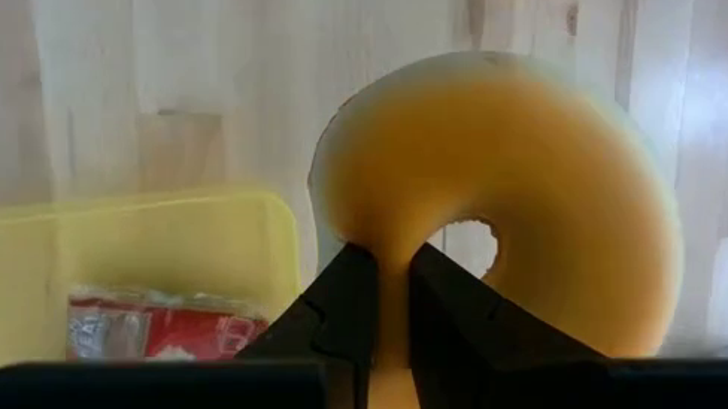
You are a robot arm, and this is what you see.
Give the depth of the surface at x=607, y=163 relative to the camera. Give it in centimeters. approx. 9 cm
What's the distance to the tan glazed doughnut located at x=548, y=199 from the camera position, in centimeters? approx. 9 cm
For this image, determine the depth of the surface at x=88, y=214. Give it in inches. approx. 10 in
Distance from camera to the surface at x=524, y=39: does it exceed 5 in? yep
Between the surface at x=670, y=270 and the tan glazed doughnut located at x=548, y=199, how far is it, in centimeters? approx. 3 cm
